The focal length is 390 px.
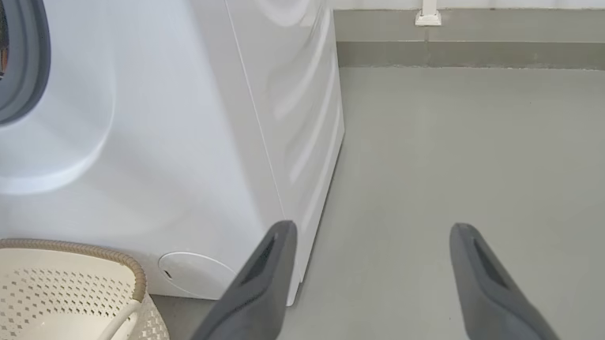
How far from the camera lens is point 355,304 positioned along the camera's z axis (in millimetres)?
504

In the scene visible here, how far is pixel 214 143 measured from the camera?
337 mm

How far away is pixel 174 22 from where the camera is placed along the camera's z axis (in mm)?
273

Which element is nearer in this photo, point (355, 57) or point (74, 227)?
point (74, 227)

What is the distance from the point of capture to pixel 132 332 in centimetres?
41.1

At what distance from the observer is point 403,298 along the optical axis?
1.623ft

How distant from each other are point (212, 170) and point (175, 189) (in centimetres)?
5.2

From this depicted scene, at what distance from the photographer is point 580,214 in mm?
544

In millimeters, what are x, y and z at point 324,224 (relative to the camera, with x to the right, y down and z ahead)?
(37, 88, 624)

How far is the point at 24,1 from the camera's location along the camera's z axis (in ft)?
1.014

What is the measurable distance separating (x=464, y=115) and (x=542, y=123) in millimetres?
161

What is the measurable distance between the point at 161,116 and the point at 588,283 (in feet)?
1.760

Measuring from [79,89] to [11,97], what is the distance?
0.250 ft

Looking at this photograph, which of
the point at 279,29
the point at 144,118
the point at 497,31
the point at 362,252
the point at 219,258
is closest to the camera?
the point at 144,118

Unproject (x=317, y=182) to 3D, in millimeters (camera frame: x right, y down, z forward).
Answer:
(25, 20, 590)

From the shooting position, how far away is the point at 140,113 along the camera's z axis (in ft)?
1.099

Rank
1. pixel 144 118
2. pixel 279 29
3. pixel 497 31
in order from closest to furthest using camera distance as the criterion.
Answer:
1. pixel 144 118
2. pixel 279 29
3. pixel 497 31

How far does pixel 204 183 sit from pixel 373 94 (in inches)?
25.44

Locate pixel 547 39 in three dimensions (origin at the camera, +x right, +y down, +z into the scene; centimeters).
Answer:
(60.8, -32.6, 88.2)

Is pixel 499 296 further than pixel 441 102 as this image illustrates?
No

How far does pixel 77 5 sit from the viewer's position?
11.91 inches

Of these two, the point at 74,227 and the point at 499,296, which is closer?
the point at 499,296

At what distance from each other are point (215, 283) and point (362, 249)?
0.690 feet
